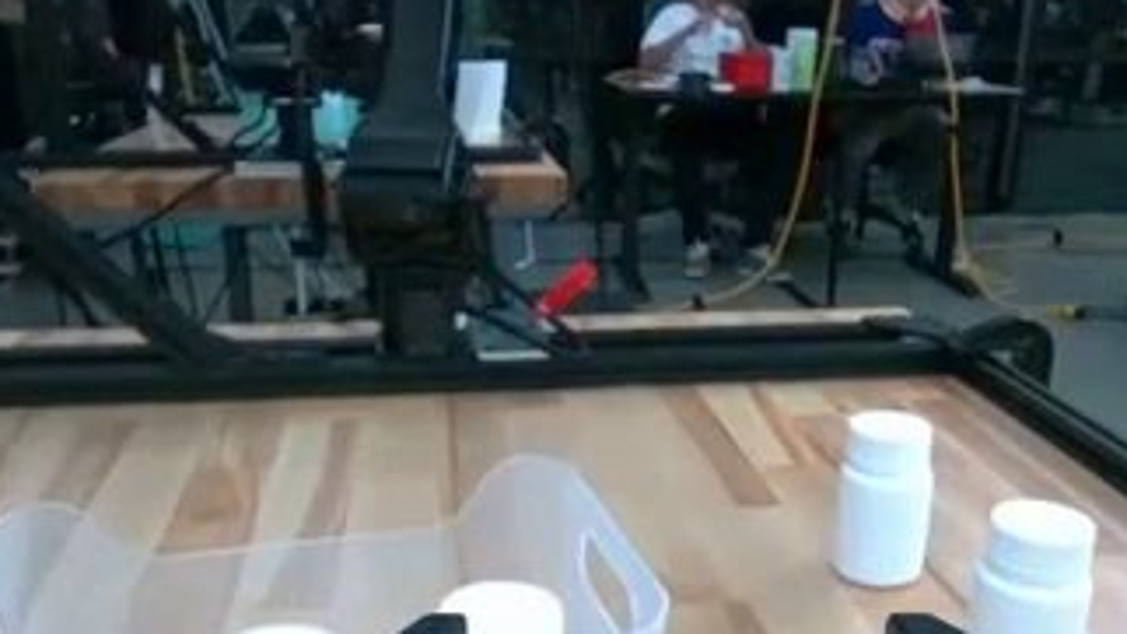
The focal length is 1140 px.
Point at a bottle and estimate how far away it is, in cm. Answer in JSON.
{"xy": [883, 534], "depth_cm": 50.0}
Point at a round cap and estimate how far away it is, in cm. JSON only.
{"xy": [1037, 534], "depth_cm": 39.5}
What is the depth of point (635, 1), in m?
4.14
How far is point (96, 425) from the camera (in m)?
0.69
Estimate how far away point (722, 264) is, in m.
4.72
